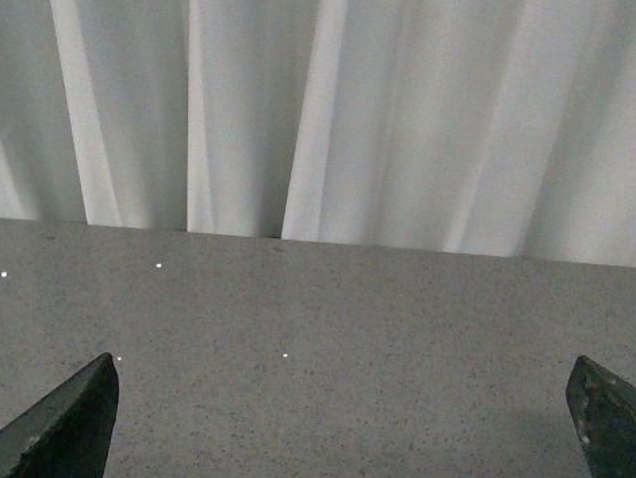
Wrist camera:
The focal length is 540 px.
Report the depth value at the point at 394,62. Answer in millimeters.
~569 millimeters
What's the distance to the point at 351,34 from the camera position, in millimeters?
~532 millimeters
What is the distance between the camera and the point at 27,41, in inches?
~22.5 inches
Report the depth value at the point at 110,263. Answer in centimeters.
~60.1 centimeters
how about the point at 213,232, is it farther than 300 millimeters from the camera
yes
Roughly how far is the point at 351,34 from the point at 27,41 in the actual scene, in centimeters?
~34.9 centimeters
